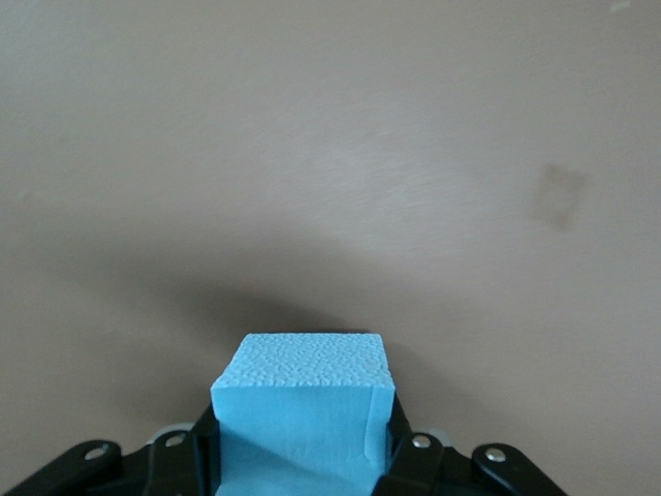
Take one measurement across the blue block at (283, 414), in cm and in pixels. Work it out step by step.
Actual size ≈ 5.6 cm
Edge pixels: (215, 414), (389, 414)
Apparent size = 389 - 215 = 174 px
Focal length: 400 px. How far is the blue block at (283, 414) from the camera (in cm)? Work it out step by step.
Distance from the camera = focal length * actual size / apparent size = 400 * 5.6 / 174 = 12.9 cm
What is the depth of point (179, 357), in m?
0.180
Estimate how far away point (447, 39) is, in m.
0.169
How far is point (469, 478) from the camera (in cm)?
10.5
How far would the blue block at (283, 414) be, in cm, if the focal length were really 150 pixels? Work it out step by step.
Distance from the camera = focal length * actual size / apparent size = 150 * 5.6 / 174 = 4.8 cm
